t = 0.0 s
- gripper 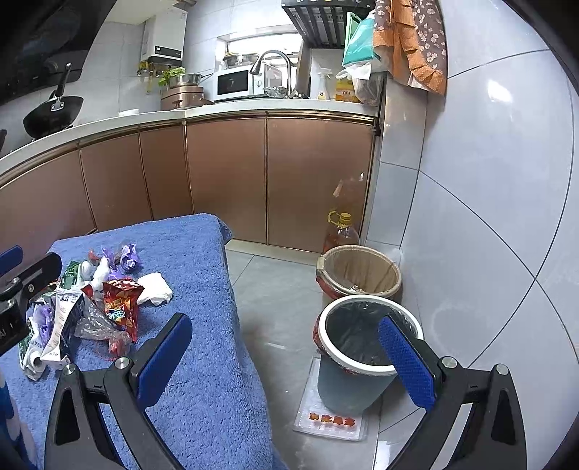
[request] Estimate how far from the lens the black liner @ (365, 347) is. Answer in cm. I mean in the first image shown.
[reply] 56.8
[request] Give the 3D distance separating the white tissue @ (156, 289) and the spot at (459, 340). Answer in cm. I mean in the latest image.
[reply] 50.9
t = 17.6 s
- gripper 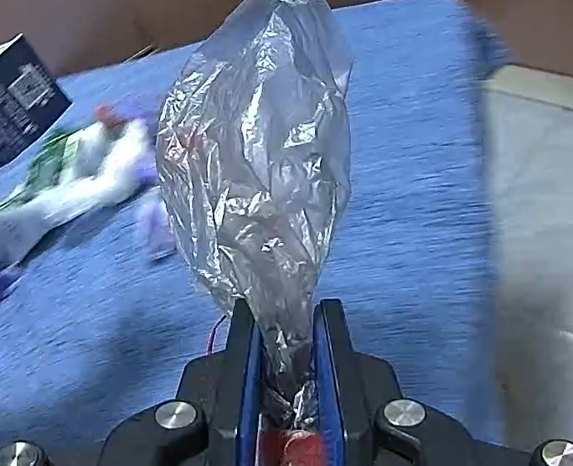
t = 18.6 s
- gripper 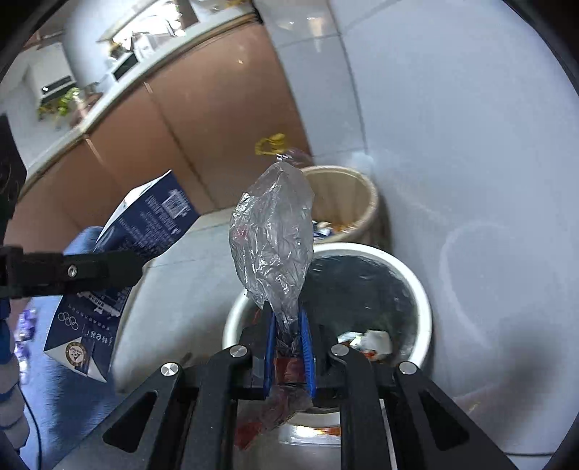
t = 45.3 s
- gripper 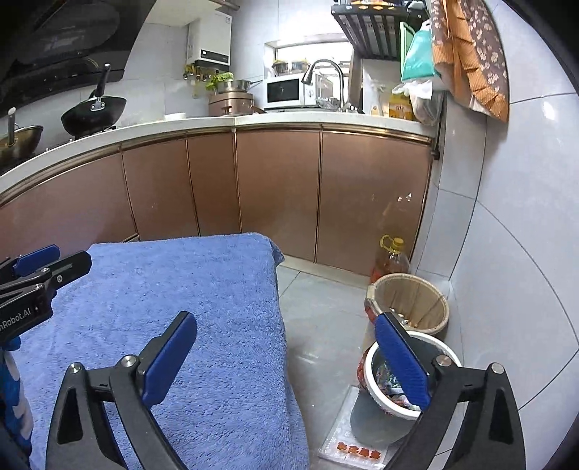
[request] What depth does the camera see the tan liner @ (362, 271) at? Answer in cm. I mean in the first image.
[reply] 83.0
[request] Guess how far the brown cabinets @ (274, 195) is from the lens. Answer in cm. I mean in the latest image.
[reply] 105.0
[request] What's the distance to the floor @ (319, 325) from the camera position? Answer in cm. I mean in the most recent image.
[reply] 88.6
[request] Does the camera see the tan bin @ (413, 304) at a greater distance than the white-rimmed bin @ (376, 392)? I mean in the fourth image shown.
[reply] yes
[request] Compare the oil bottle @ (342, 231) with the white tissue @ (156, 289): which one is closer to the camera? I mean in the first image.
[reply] white tissue
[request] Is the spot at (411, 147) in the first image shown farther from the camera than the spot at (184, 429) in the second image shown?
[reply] yes
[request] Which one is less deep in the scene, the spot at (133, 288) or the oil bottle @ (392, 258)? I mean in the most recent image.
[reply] spot at (133, 288)
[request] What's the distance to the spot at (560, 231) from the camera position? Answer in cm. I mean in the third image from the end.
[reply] 77.1
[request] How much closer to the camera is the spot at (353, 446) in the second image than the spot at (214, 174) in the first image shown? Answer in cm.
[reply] 95.4
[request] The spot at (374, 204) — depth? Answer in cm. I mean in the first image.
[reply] 73.0
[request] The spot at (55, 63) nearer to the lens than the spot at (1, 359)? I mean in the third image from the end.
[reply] no
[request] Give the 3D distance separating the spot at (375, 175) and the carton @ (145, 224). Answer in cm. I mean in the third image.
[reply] 48.2
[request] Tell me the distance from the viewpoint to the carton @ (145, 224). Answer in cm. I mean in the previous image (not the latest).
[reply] 11.2
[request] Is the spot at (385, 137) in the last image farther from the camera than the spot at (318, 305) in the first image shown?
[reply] no
